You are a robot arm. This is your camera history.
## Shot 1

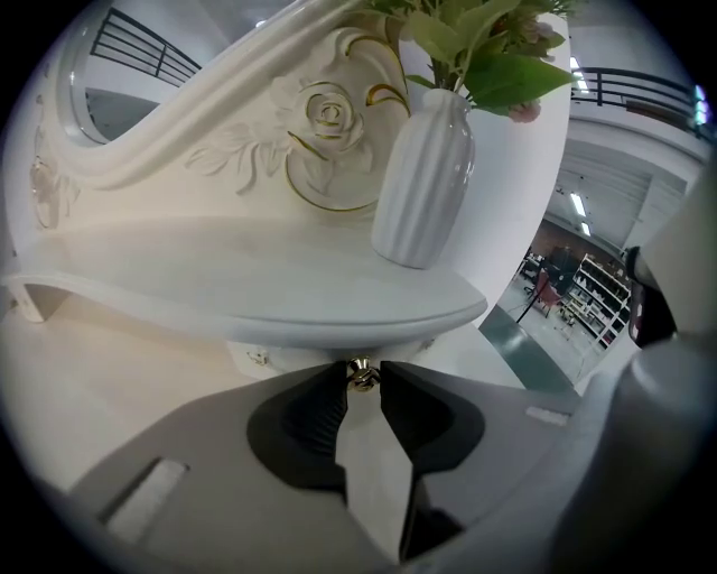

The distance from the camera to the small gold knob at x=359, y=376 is 0.096 meters.
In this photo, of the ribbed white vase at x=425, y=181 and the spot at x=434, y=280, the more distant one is the spot at x=434, y=280.
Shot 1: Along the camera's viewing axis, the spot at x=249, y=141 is 0.103 meters out.
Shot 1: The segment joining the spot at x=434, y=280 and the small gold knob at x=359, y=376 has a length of 0.080 meters.
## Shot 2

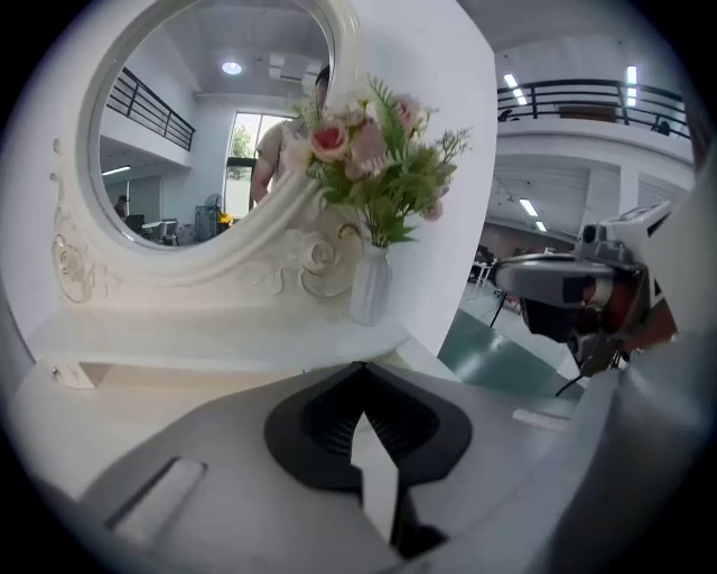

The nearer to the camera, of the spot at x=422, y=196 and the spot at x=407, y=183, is the spot at x=407, y=183.
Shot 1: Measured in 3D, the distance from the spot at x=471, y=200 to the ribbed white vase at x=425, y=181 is 0.229 meters.
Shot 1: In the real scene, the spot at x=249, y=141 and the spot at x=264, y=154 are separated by 0.019 meters, point to point.
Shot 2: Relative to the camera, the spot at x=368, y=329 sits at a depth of 0.262 meters.
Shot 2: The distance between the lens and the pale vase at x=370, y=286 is 0.244 meters.
